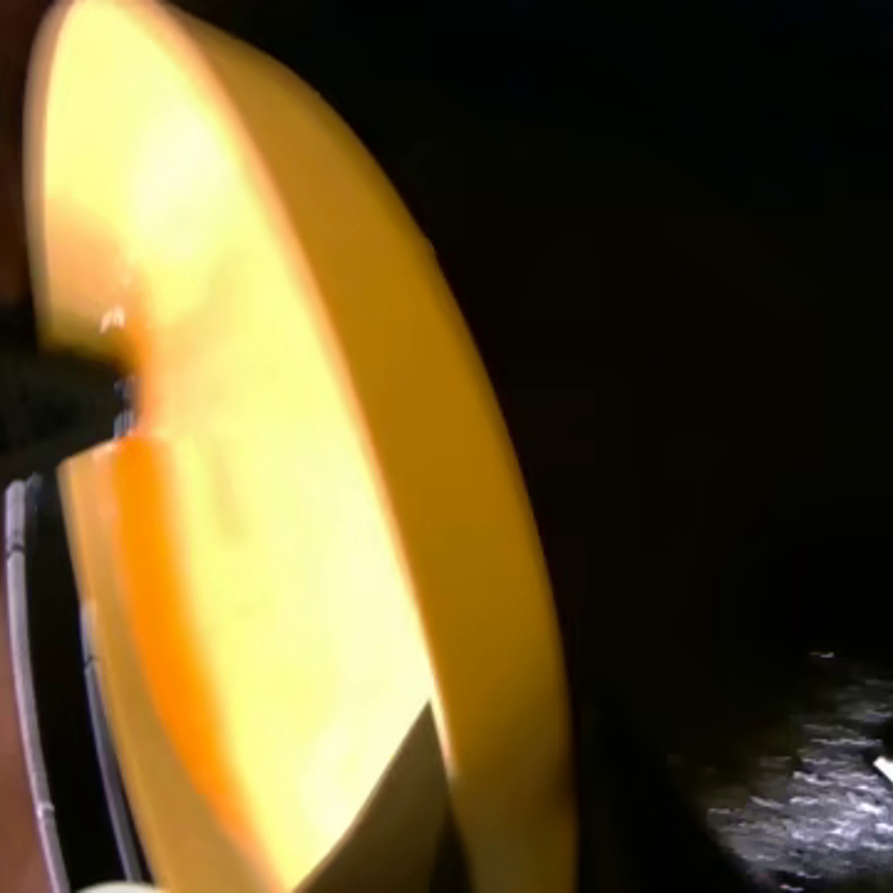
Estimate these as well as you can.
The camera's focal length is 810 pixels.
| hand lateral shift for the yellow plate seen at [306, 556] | 37 mm to the left |
